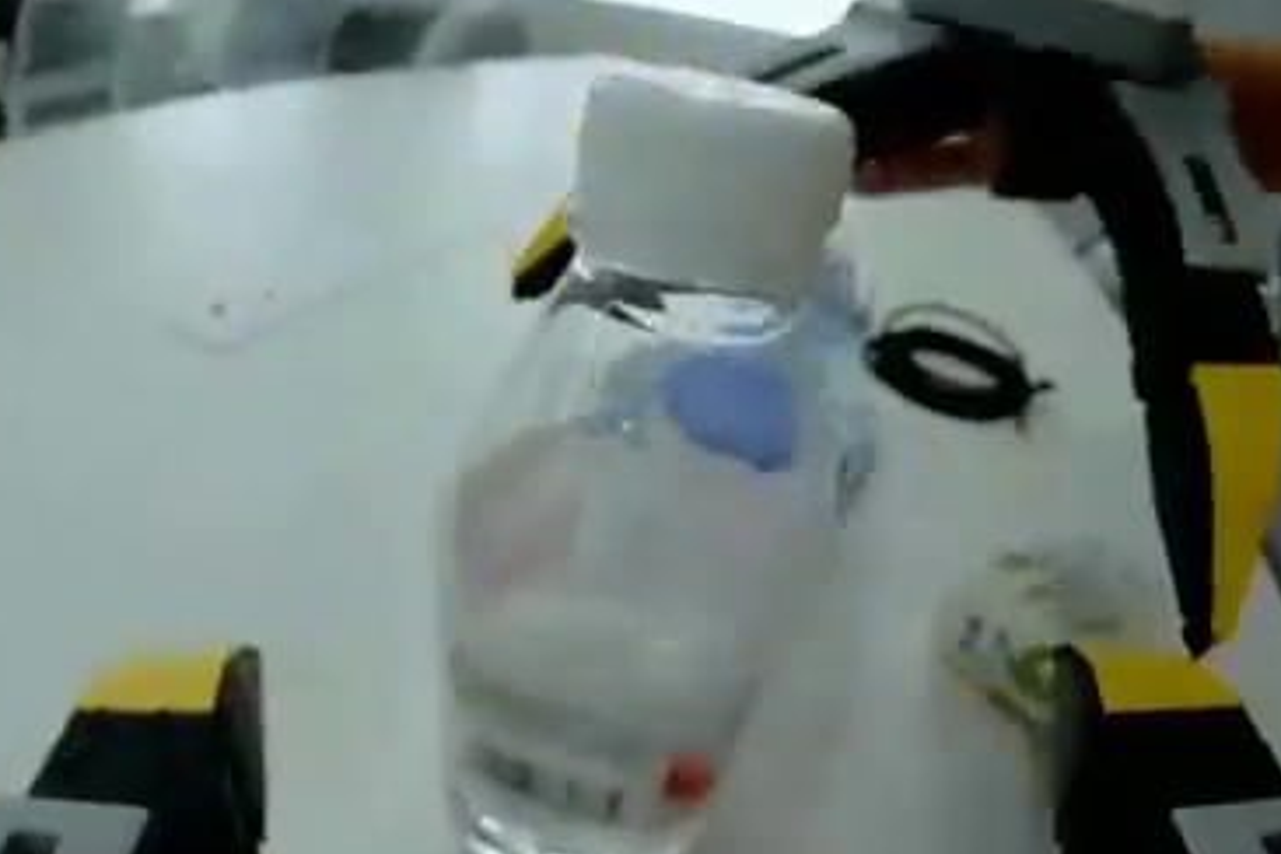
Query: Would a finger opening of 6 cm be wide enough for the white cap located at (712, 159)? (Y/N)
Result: Y
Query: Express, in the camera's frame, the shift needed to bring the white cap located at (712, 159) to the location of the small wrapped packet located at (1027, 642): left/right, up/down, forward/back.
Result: Right by 10.6 cm, down by 10.7 cm, forward by 12.0 cm
